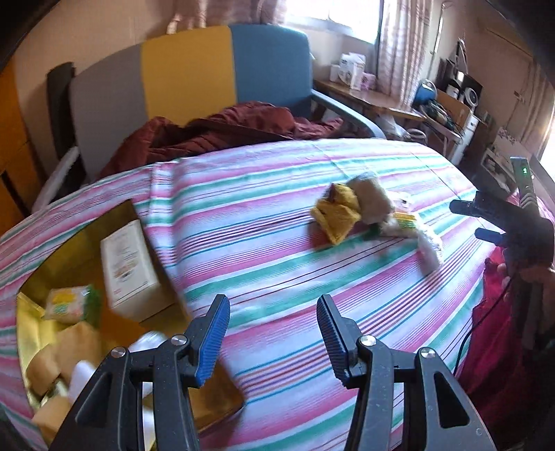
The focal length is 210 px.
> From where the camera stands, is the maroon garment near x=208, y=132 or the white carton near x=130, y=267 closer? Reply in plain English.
Of the two, the maroon garment near x=208, y=132 and the white carton near x=130, y=267, the one nearest the camera is the white carton.
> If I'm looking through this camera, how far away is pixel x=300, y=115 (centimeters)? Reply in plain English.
The depth of pixel x=300, y=115 is 88.8 cm.
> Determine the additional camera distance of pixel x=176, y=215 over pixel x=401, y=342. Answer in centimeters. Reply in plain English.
Depth-wise, pixel x=176, y=215 exceeds pixel x=401, y=342 by 10.7 cm.
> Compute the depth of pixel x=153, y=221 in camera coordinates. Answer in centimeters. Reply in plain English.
The camera is separated from pixel x=153, y=221 by 28.3 cm.
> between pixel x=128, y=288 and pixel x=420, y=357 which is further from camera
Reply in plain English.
From the camera's viewpoint, the farther of pixel x=128, y=288 and pixel x=420, y=357 is pixel x=128, y=288.
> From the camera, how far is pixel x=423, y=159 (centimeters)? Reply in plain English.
The photo places pixel x=423, y=159 at a depth of 49.6 cm.
